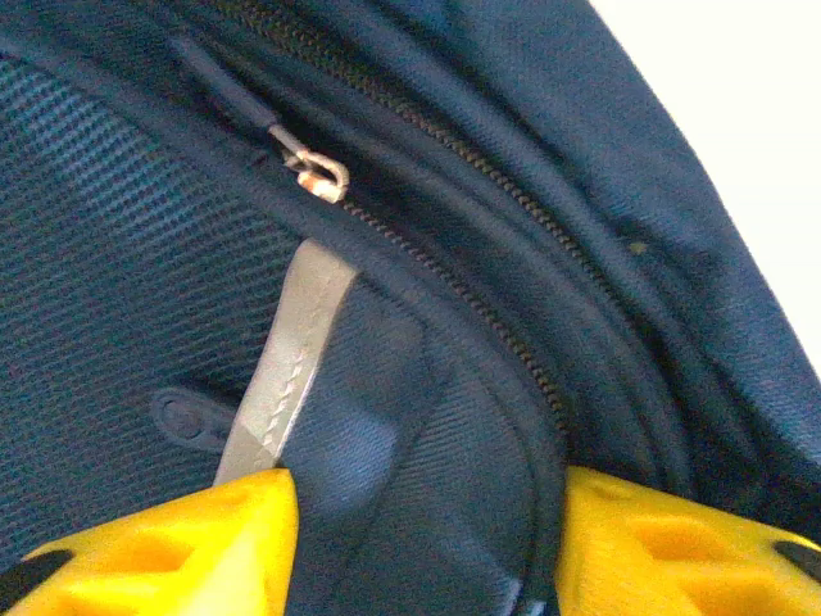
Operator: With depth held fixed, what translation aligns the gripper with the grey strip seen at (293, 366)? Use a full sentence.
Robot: To center the grey strip seen at (293, 366) on the tool axis, the gripper moves 21 millimetres to the left and 26 millimetres up.
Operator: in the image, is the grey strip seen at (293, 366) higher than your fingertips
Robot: Yes.
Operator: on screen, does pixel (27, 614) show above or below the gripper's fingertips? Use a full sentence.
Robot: In the photo, pixel (27, 614) is below the gripper's fingertips.
